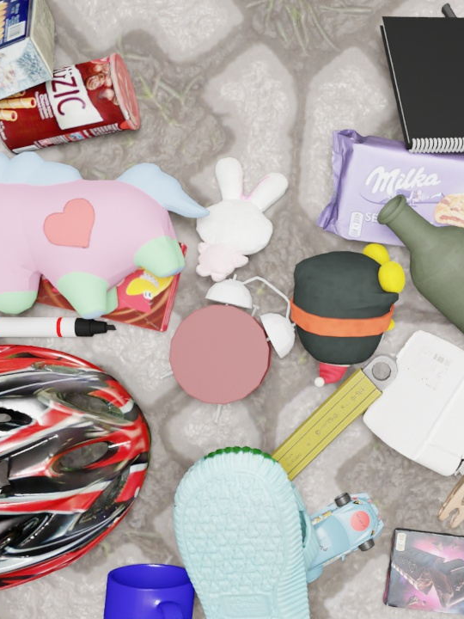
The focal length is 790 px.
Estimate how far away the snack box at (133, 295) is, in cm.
76.2
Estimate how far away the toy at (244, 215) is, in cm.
75.5
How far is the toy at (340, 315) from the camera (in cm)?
73.0
